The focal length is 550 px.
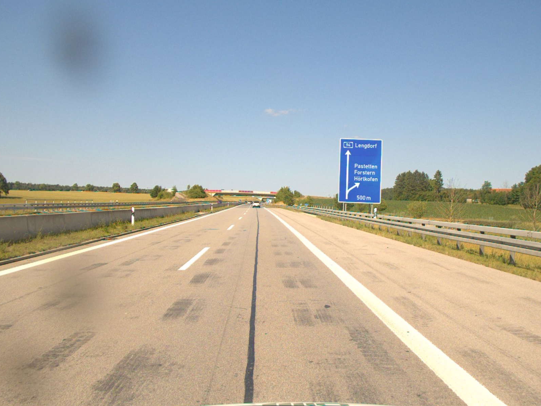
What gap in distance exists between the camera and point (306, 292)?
31.3 ft

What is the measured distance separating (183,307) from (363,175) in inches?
1696

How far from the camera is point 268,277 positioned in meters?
11.3

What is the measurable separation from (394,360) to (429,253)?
39.2ft

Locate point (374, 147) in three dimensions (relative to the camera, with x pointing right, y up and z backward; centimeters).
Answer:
(954, 485, -5000)

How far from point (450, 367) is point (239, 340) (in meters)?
2.33

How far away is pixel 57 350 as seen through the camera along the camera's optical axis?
228 inches

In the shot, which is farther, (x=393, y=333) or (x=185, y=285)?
(x=185, y=285)

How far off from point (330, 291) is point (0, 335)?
533cm

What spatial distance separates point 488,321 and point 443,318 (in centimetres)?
57

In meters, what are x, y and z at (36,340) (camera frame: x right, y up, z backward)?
(-2.62, -1.47, -6.15)

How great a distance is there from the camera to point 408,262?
47.7 ft

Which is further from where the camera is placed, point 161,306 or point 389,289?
point 389,289

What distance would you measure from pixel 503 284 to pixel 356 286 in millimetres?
2859

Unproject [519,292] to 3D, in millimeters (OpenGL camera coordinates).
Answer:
(4422, -1513, -9638)

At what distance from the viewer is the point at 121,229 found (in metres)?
27.7

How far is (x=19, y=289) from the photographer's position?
32.0 ft

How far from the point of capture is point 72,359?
5396mm

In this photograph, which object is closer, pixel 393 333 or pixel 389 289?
pixel 393 333

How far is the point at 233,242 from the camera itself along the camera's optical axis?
21100mm

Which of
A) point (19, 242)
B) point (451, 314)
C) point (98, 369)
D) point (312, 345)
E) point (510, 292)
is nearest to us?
point (98, 369)

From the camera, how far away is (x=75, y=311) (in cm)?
782

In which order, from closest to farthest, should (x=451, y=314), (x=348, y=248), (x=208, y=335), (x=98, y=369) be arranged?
(x=98, y=369), (x=208, y=335), (x=451, y=314), (x=348, y=248)
